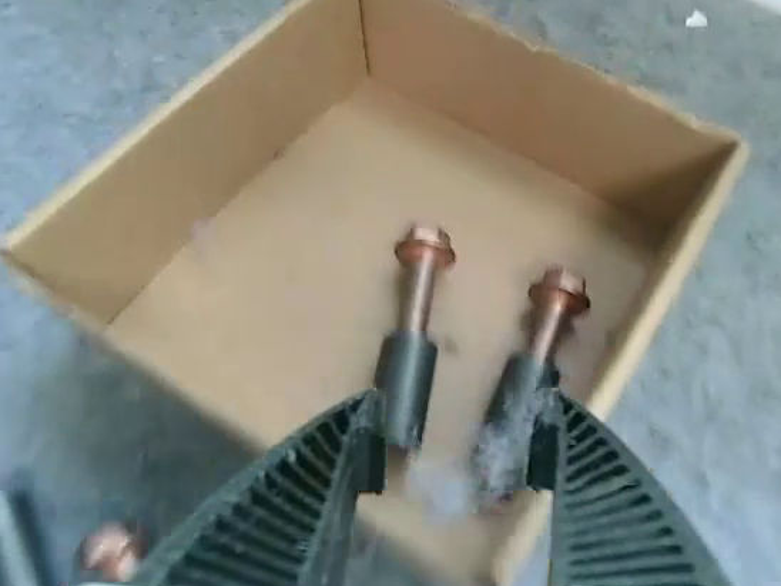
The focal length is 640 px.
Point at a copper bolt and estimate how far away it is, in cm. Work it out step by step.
Pixel: (423, 253)
Endpoints: (425, 227), (425, 330)
Size in the image = 330 - 227 = 103 px
Physical size: about 3.4 cm
Depth = focal length * physical size / size in the image = 640 * 3.4 / 103 = 21.1 cm
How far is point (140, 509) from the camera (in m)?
0.181
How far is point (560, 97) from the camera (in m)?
0.216
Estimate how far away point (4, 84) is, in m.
0.256
